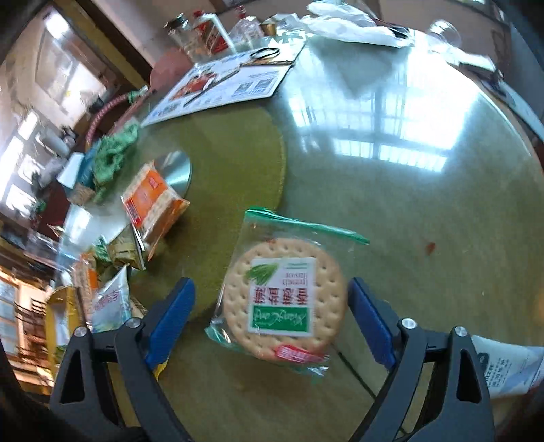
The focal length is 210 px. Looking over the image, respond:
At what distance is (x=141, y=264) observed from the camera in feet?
0.576

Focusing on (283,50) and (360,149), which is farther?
(283,50)

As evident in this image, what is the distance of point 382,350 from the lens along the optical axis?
0.063 metres

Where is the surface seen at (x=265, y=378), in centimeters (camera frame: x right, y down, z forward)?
(-0.3, 12.3, 13.4)

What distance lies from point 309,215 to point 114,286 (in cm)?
18.6

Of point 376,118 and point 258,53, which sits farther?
point 258,53

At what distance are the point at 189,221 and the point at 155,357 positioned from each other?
0.498 feet

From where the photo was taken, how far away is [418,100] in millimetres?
161

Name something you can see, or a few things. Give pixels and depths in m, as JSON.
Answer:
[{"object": "glossy green counter", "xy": [408, 211], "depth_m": 0.138}, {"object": "round cracker pack", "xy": [282, 299], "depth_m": 0.110}]

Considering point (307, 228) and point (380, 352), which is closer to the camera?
point (380, 352)

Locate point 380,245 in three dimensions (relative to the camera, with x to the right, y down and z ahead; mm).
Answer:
(82, 15, 139)

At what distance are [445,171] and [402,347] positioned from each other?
0.161m

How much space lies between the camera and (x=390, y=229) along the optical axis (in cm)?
14.0

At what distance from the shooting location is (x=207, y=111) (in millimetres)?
271

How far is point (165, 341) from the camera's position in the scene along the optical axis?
7.2 centimetres

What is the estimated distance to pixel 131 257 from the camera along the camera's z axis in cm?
17.1

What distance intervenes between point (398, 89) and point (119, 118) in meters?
1.632

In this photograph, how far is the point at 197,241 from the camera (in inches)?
7.25
